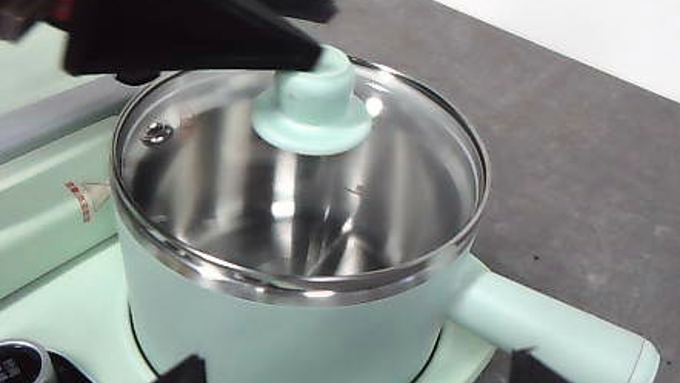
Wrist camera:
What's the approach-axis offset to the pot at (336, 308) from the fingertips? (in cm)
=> Around 11.2 cm forward.
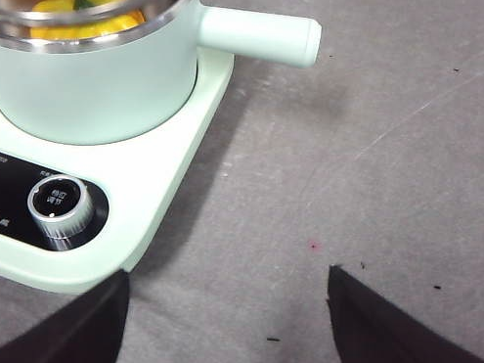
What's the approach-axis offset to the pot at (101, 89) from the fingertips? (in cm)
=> Around 16.1 cm forward.
